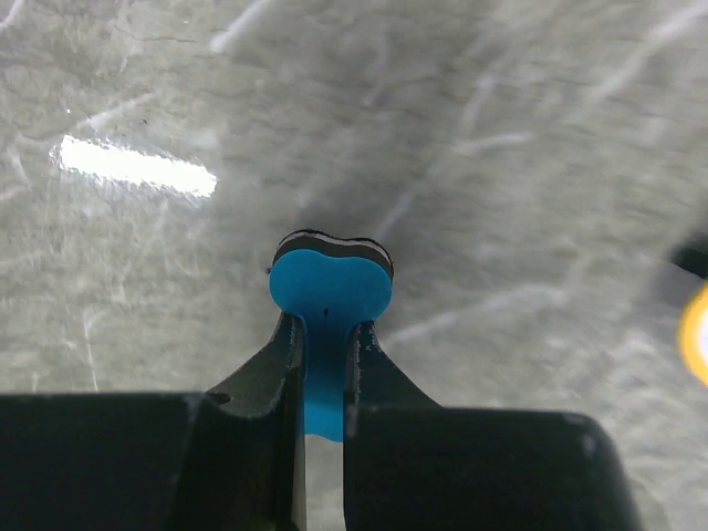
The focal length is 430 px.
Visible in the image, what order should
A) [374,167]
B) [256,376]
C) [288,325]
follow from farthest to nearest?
[374,167]
[288,325]
[256,376]

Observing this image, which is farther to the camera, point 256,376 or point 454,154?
point 454,154

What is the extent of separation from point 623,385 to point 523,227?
0.12 metres

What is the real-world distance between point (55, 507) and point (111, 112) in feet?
0.41

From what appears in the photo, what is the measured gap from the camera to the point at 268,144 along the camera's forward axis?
14.0cm

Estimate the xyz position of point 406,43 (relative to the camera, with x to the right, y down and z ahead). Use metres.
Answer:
(0.017, -0.069, 0.132)

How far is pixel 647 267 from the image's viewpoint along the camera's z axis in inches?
7.54

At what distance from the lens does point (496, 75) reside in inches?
5.54

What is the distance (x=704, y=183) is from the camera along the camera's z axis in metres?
0.17

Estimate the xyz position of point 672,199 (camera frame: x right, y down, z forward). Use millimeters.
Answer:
(131, -28, 176)

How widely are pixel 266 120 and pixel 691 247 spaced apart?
7.46 inches

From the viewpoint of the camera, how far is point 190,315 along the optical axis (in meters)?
0.17

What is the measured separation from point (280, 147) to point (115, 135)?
50mm

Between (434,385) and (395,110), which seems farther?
(434,385)

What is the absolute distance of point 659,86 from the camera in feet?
0.50

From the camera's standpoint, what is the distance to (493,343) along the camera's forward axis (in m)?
0.20

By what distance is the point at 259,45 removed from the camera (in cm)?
12.6
